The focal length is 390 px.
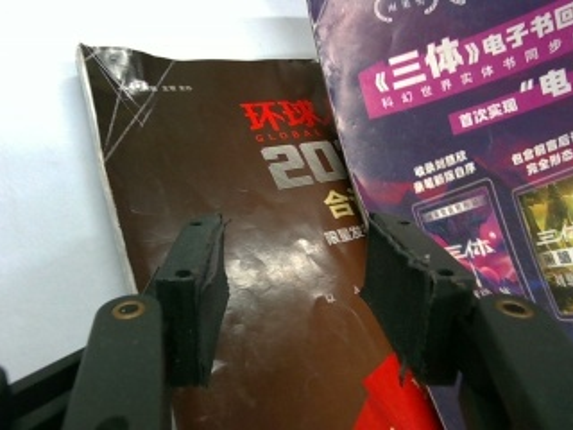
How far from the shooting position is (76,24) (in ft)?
0.592

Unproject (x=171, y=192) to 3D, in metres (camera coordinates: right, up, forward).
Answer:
(-0.044, 0.008, 0.145)

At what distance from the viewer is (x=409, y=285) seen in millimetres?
82

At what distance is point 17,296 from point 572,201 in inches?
7.71

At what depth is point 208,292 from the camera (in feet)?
0.264

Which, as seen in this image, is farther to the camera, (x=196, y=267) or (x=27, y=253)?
(x=27, y=253)

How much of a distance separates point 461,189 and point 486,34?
63 millimetres

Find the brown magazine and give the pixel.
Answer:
(226, 215)

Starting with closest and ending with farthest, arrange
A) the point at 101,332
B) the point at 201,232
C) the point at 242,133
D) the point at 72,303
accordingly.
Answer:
the point at 101,332, the point at 201,232, the point at 72,303, the point at 242,133

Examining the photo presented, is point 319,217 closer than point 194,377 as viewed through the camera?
No

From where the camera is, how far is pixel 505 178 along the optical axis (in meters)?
0.161

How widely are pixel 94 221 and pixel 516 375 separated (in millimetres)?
129

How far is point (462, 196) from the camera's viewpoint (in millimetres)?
168

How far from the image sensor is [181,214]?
143mm

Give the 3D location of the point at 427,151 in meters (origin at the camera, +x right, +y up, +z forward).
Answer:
(0.061, 0.028, 0.172)

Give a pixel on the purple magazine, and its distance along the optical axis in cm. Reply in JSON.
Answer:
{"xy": [504, 135], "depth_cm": 16.0}

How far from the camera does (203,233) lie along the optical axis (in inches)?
3.57

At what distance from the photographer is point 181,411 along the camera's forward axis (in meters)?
0.109

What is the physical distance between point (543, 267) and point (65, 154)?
0.190 m
